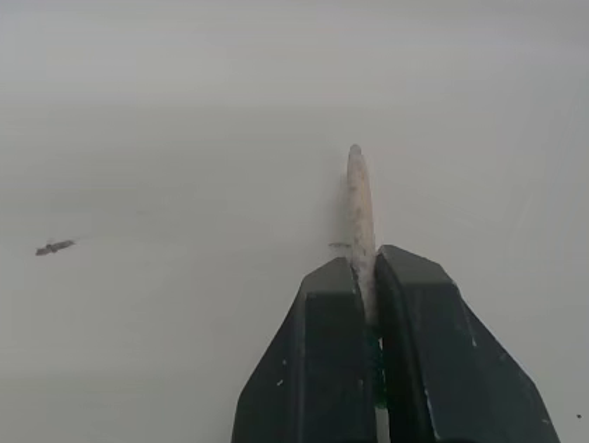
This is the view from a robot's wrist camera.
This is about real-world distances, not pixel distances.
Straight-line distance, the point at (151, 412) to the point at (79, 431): 0.012 m.
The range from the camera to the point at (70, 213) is 0.126 m.
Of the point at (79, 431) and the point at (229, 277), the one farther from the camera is the point at (229, 277).
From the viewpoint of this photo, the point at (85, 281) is 0.114 m away.
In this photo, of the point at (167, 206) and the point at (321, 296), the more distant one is the point at (167, 206).
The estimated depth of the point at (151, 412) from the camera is 0.097 m.
